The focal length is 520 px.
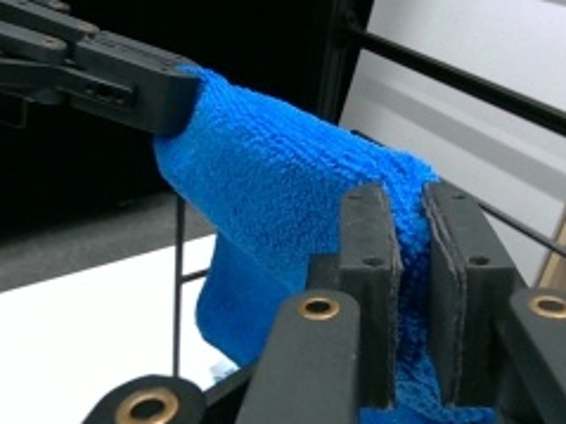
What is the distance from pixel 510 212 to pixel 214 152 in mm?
1424

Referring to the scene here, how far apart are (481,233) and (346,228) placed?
2.3 centimetres

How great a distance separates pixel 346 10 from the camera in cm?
138.2

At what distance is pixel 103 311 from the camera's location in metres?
0.526

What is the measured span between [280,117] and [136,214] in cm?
170.0

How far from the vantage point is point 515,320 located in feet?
0.210

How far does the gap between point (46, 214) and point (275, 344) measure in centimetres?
167.8

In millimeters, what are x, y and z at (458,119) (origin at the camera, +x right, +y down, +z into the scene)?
(533, -281, 1499)

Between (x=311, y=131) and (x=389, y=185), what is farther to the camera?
(x=311, y=131)

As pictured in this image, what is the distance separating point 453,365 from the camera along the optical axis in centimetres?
7.7

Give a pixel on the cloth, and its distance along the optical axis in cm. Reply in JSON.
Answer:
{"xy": [283, 193], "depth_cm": 13.7}

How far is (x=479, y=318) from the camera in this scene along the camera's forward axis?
7.4 centimetres

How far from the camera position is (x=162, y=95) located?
0.603ft

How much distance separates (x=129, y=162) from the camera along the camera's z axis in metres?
1.653

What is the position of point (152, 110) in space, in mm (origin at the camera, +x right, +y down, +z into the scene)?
(-45, -36, 187)

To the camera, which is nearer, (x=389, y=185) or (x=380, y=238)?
(x=380, y=238)

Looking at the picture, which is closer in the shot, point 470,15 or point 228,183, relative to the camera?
point 228,183

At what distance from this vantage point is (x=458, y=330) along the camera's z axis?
7.5 cm
